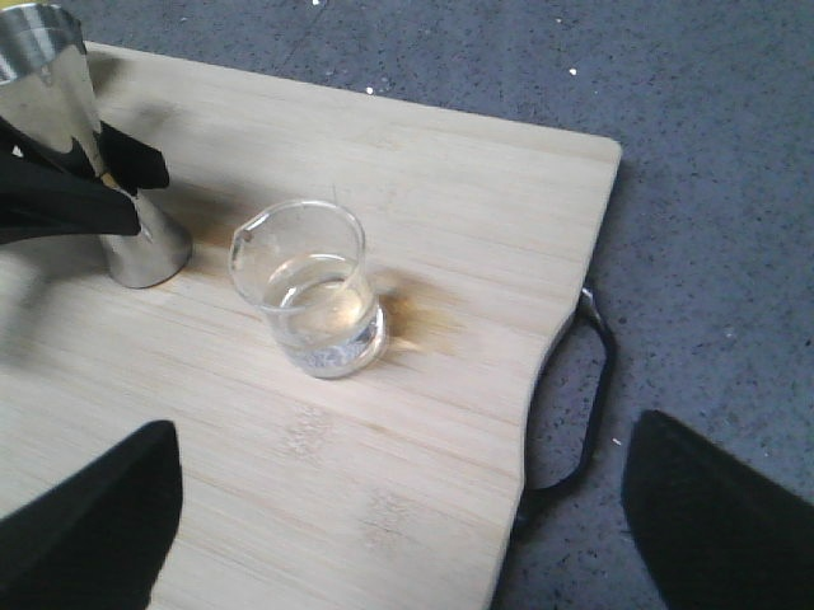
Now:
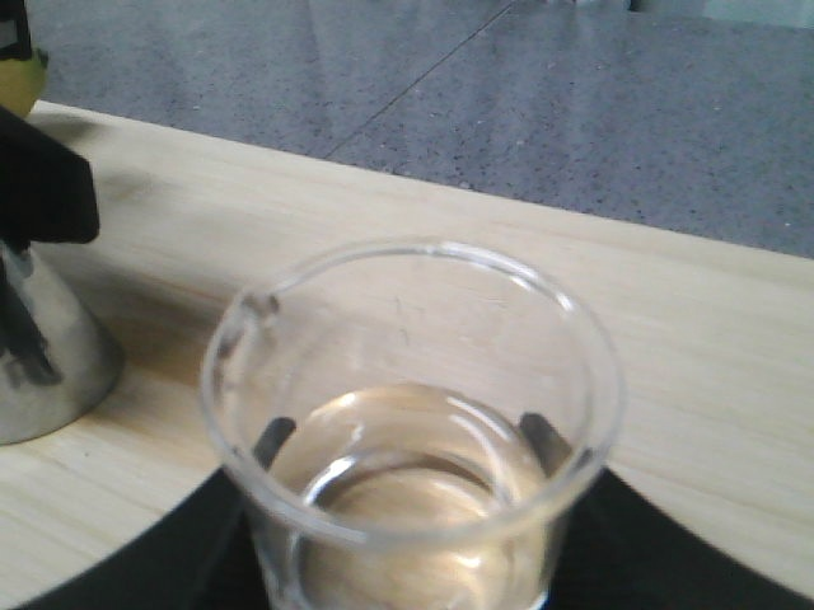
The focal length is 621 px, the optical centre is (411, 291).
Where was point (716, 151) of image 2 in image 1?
[570, 25]
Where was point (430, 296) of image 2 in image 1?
[352, 181]
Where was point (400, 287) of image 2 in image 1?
[334, 177]
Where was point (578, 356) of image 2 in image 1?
[428, 212]
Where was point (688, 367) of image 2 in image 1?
[483, 213]
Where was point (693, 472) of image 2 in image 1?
[470, 268]
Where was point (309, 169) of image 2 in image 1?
[273, 88]
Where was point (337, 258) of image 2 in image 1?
[297, 160]
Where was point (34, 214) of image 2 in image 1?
[135, 177]
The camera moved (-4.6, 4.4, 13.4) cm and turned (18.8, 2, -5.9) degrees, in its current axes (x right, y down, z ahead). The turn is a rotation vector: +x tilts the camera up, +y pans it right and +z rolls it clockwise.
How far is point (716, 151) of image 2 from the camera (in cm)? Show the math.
Same point in image 1: (570, 25)
Lens distortion: small
With the camera's turn undone = (570, 25) rotated by (-18.8, -2, 5.9) degrees = (550, 259)
Shift in x = 550 - 716 = -166 px
Pixels from centre = 550 - 411 = 139 px
Depth = (focal length * move right - pixels from centre * move ahead) / shift = (621 * (-4.6) - 139 * 13.4) / (-166) = (-2856.6 - 1862.6) / (-166) = -4719.2 / (-166) = 28.4 cm
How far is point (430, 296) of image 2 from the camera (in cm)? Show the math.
Same point in image 1: (352, 181)
Lens distortion: small
With the camera's turn undone = (352, 181) rotated by (-18.8, -2, 5.9) degrees = (331, 380)
Shift in x = 331 - 430 = -99 px
Pixels from centre = 331 - 411 = -80 px
Depth = (focal length * move right - pixels from centre * move ahead) / shift = (621 * (-4.6) - (-80) * 13.4) / (-99) = (-2856.6 - (-1072)) / (-99) = -1784.6 / (-99) = 18.0 cm
